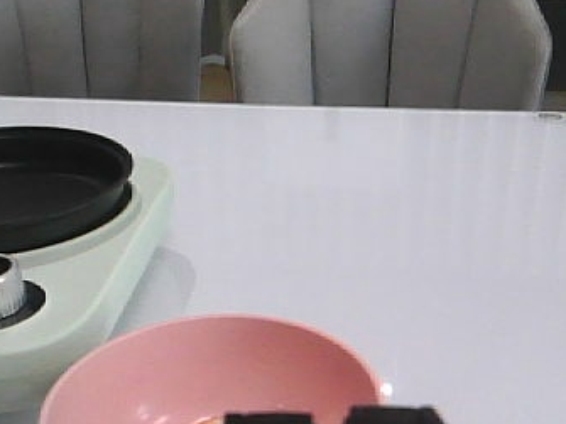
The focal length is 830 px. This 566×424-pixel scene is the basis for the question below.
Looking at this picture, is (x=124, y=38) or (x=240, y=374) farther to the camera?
(x=124, y=38)

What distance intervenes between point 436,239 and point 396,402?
7.97 inches

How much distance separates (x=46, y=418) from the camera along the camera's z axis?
0.317 metres

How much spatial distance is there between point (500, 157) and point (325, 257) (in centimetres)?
26.6

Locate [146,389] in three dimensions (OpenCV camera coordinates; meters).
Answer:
(-0.061, 0.079, 0.370)

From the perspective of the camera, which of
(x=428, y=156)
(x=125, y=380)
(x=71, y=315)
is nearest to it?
(x=125, y=380)

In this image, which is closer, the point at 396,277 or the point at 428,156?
the point at 396,277

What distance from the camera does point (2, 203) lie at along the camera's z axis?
1.693 feet

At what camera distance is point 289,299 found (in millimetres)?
520

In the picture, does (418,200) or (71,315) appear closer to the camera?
(71,315)

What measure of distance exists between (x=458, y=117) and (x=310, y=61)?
0.494m

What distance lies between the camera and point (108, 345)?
1.189 ft

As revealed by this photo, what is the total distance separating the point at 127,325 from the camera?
1.606ft

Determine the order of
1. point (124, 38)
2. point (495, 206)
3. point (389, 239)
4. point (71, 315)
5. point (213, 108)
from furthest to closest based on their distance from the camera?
point (124, 38), point (213, 108), point (495, 206), point (389, 239), point (71, 315)

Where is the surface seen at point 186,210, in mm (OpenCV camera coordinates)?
(-75, -1, 651)

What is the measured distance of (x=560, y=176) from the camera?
71.6cm

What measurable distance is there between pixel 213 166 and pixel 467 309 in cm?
30.9

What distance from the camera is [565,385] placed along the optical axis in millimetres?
435

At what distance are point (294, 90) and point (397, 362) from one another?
90.6cm

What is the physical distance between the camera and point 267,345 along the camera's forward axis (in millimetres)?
386

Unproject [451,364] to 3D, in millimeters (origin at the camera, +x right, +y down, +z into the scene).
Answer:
(93, 84, 454)

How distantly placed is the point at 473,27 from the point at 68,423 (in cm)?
107.7

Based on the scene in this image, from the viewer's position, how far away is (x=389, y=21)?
134.1 cm
